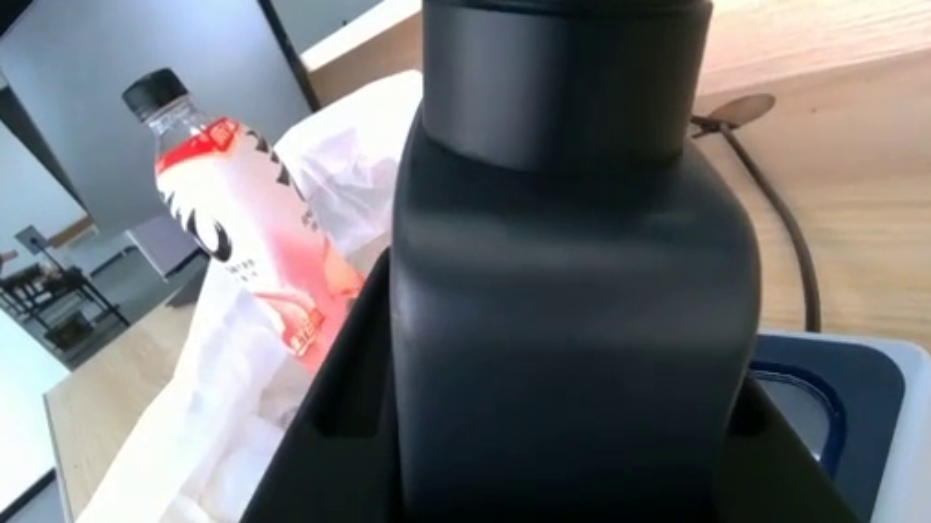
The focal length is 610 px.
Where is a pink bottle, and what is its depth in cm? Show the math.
Pixel: (230, 195)
Edge pixels: (202, 246), (287, 173)
Apparent span = sqrt((287 - 202)^2 + (246 - 173)^2) = 112 px
Physical span ≈ 6.1 cm
Depth = focal length * physical span / apparent span = 610 * 6.1 / 112 = 33.2 cm
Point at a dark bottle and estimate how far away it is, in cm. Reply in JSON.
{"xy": [577, 252], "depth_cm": 5.8}
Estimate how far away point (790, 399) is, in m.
0.138
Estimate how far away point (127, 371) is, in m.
0.700
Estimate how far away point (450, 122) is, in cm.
6.5
